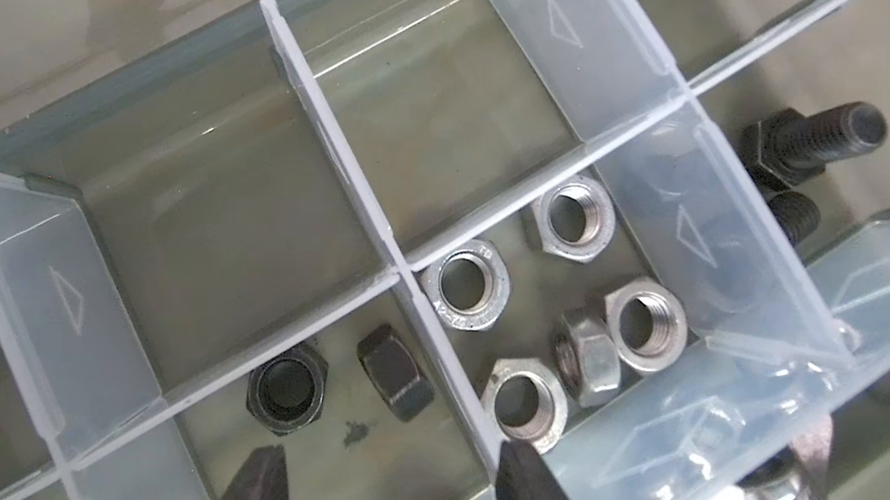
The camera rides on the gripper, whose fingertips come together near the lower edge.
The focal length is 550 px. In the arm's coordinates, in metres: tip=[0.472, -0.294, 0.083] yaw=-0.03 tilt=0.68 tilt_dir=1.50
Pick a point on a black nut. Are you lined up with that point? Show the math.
Black nut: at (391, 366)
Where the gripper would land, going straight down: (373, 409)
Error right in the image ≈ 0.005 m
Error up in the image ≈ 0.012 m
Image right, in the arm's axes = (cos(yaw), sin(yaw)) = (cos(-0.03), sin(-0.03)) = (1.000, -0.030)
Image up, in the arm's axes = (-sin(yaw), cos(yaw)) = (0.030, 1.000)
Move = error right × image right + error up × image up = 0.005 × (1.000, -0.030) + 0.012 × (0.030, 1.000) = (0.005, 0.012) m
New position = tip + move = (0.472, -0.294) + (0.005, 0.012) = (0.477, -0.282) m
Length of the move = √(0.005² + 0.012²) = 0.013 m
Lined up (within 0.02 m)? 0.013 < 0.02, so yes
